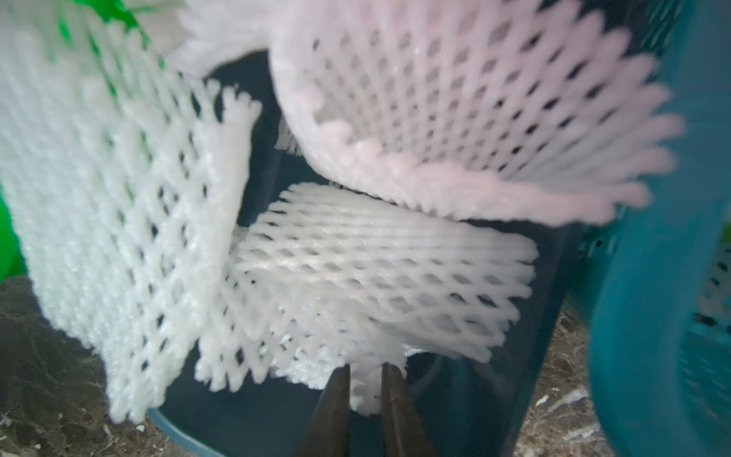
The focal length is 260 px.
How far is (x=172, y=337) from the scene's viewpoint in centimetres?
8.1

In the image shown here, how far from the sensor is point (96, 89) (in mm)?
62

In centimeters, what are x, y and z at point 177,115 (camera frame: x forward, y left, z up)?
(6.8, 4.9, 3.0)

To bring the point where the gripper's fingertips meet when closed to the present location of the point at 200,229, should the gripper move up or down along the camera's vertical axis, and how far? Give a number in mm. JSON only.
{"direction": "up", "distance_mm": 52}

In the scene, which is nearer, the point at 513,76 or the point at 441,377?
the point at 513,76

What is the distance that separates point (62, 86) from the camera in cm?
6.1

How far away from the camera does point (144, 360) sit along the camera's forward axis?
83 mm

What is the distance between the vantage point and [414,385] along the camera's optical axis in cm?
14.4

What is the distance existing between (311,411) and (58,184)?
124 millimetres

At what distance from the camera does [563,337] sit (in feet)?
0.469

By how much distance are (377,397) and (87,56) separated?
0.419ft

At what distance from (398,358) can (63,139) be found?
0.114 metres

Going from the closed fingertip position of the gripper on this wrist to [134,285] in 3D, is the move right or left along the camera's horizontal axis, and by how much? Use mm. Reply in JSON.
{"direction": "left", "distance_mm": 68}

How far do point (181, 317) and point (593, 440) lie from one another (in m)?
0.210

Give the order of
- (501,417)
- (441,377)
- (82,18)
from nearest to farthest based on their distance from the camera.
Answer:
(82,18)
(501,417)
(441,377)

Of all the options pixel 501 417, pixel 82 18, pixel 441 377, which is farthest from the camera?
pixel 441 377

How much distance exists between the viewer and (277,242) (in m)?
0.094

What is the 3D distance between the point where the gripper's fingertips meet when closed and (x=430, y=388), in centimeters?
6.1

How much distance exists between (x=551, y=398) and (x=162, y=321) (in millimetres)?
190

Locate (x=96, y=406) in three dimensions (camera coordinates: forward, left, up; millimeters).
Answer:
(190, 197, -119)

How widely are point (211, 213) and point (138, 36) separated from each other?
0.048 m

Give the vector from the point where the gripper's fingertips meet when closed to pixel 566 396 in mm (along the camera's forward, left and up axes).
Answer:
(47, -113, -33)

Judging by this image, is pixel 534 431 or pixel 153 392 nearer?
pixel 153 392

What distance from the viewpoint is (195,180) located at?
0.223ft

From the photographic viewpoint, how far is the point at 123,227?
0.235 ft

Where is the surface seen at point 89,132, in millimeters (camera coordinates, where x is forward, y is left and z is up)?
(64, 68, 24)
